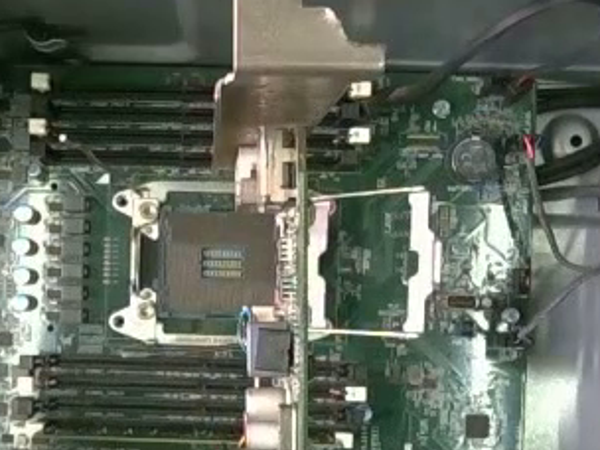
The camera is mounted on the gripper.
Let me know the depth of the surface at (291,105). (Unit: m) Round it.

0.14 meters

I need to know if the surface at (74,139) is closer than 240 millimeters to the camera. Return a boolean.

false

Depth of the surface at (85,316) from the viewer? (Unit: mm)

352 millimeters

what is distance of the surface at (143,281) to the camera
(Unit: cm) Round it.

36 centimeters

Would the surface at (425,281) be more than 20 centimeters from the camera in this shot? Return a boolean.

true

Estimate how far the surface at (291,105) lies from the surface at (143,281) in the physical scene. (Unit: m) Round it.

0.23 meters

